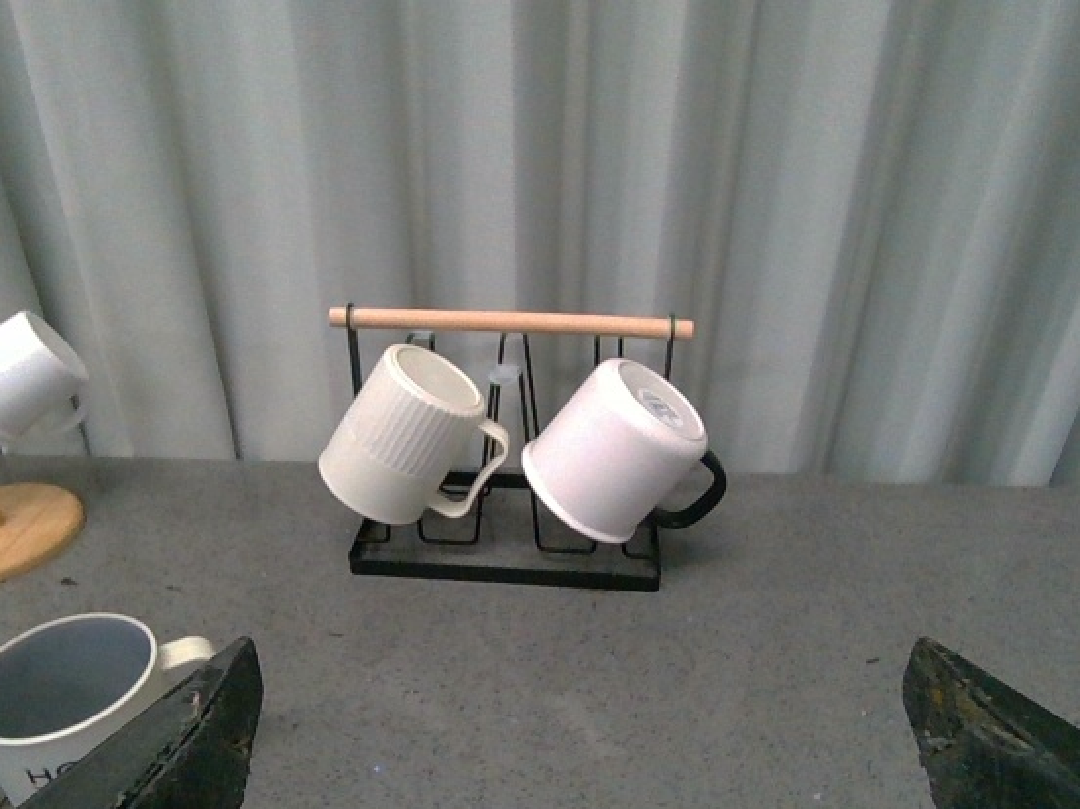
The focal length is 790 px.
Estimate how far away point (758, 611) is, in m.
0.54
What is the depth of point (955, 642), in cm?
51.1
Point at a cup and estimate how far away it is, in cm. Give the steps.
Pixel: (416, 412)
Endpoints: (370, 516), (465, 374)
Apparent size = sqrt((465 - 370)**2 + (516 - 374)**2) = 171 px
Real size ~ 11.5 cm
Depth = focal length * real size / apparent size = 790 * 11.5 / 171 = 53.1 cm
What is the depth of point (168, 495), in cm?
67.5
